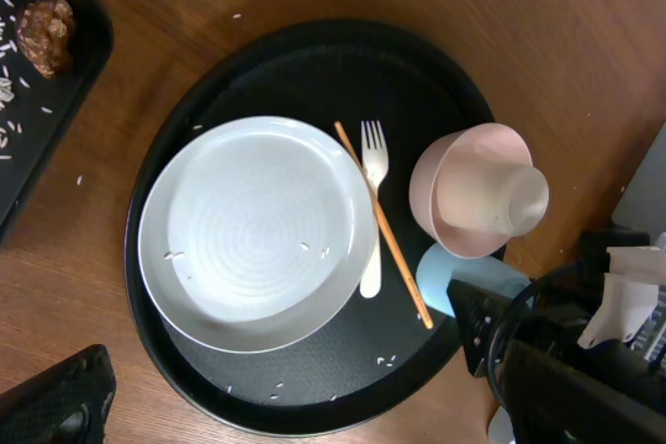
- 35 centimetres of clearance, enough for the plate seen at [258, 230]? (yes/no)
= Yes.
